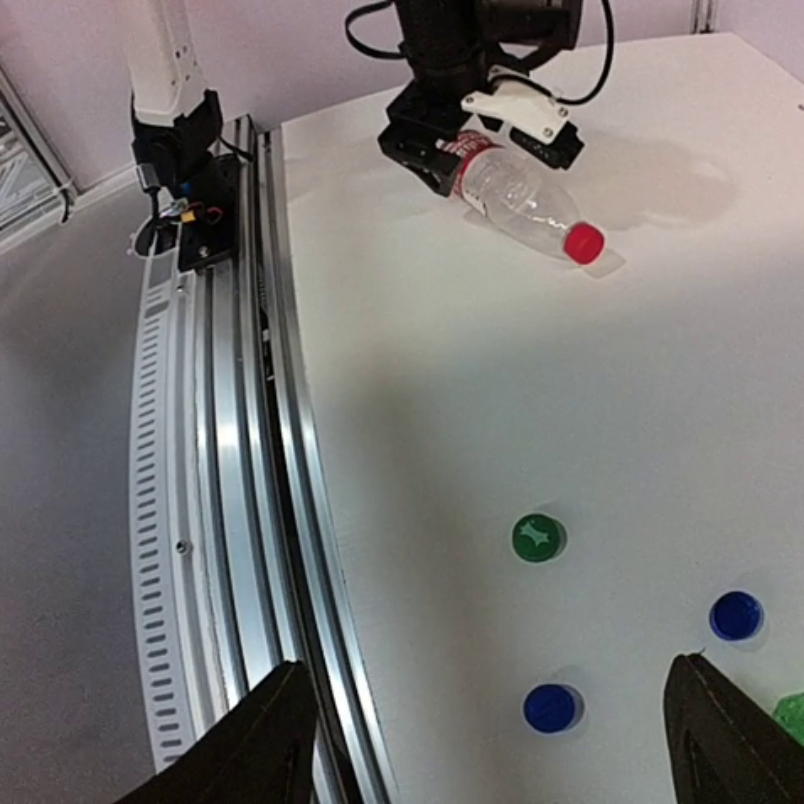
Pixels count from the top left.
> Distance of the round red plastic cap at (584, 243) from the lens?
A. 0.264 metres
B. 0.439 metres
B. 0.439 metres
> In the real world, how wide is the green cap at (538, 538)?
0.033 metres
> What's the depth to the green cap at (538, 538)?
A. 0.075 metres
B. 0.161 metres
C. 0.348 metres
C. 0.348 metres
